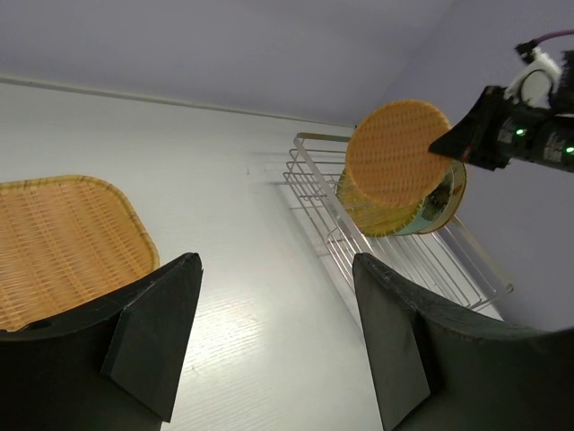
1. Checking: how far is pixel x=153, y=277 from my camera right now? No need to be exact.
roughly 11 cm
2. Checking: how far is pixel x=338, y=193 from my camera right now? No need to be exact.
roughly 72 cm
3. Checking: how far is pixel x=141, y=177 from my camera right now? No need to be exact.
roughly 54 cm
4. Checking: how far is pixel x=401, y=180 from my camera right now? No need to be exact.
roughly 55 cm
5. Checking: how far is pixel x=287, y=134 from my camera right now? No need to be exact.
roughly 84 cm
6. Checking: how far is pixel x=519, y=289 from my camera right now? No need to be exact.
roughly 77 cm
